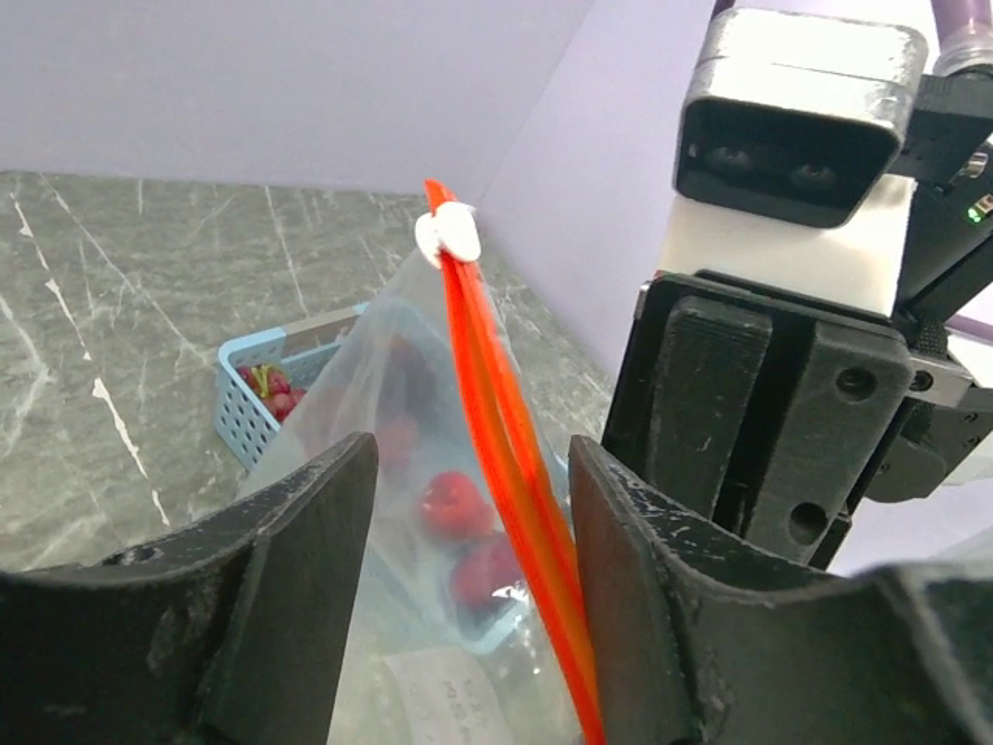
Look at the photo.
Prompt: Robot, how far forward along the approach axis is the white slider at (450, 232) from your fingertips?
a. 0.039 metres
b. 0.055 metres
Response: a. 0.039 metres

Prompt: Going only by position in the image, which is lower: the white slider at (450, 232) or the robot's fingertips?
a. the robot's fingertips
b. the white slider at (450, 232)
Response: a. the robot's fingertips

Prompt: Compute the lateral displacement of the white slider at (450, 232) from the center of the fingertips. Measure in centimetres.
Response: Left 1.2 centimetres

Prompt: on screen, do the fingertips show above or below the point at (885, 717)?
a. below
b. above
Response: b. above

